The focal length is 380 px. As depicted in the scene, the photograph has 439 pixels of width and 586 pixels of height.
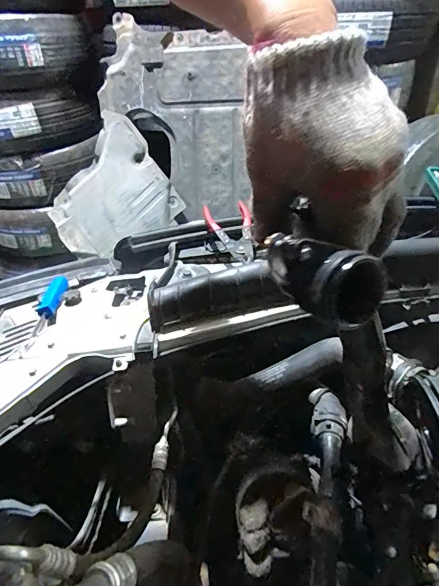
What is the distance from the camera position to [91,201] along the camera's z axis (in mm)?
1328

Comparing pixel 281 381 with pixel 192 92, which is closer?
pixel 281 381

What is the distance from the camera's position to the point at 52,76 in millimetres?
1298

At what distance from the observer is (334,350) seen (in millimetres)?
461

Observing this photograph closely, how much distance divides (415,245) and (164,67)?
1.097 meters

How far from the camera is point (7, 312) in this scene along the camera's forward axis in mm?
569

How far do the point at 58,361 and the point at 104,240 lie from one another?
2.890 feet

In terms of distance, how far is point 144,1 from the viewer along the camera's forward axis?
1.176 meters

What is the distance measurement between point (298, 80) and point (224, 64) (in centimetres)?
121.6

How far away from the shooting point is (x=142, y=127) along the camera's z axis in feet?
4.364

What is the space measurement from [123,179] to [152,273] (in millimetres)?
793

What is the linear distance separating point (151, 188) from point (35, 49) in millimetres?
587

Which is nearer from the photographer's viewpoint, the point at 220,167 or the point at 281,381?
the point at 281,381

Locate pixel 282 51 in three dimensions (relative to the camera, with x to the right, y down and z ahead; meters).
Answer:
(0.034, -0.128, 0.197)

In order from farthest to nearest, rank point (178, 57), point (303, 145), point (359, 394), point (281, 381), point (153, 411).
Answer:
point (178, 57) > point (153, 411) > point (281, 381) > point (359, 394) > point (303, 145)

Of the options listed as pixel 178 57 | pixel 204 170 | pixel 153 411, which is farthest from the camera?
pixel 204 170

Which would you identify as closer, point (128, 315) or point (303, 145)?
point (303, 145)

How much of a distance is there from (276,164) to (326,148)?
0.036 m

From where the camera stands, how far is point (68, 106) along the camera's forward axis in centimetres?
135.3

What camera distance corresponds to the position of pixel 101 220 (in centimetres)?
134.0

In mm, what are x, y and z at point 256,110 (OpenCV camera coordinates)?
(22, -106, 217)

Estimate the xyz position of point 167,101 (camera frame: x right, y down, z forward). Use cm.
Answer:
(-18.4, -67.1, 129.9)

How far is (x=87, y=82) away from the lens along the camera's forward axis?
4.434ft
